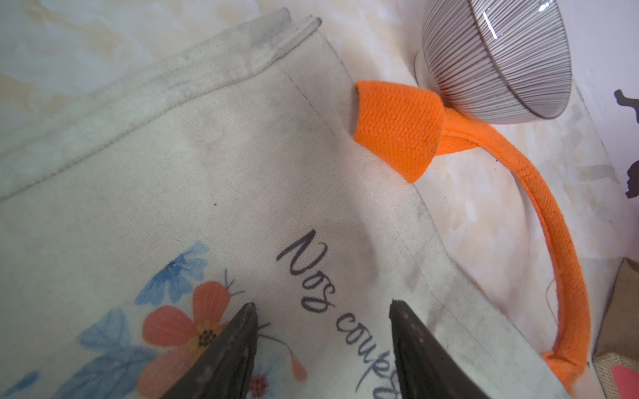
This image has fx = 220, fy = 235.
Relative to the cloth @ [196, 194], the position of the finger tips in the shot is lower.
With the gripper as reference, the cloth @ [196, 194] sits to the left.
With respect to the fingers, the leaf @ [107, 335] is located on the left.
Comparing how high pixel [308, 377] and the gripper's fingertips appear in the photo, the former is lower.
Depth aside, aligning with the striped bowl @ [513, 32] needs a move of 13.9 centimetres to the right and 11.1 centimetres up.
